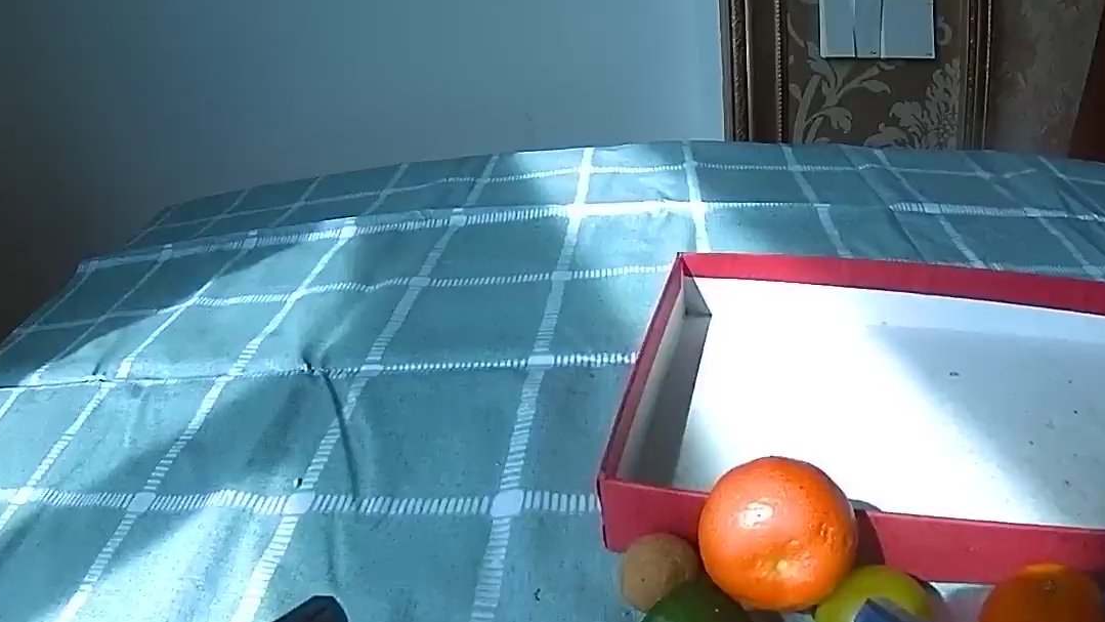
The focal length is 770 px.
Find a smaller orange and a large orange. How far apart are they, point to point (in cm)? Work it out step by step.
Smaller orange: pixel (1052, 608), depth: about 18.4 cm
Large orange: pixel (773, 529), depth: about 19.9 cm
Gap in the image plane: about 8.5 cm
Depth gap = 19.9 - 18.4 = 1.5 cm
Straight-line distance = sqrt(gap in the image plane^2 + depth gap^2) = sqrt(8.5^2 + 1.5^2) = 8.6 cm
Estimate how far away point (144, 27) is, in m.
0.71
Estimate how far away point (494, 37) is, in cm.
82.0
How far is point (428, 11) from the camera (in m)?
0.79
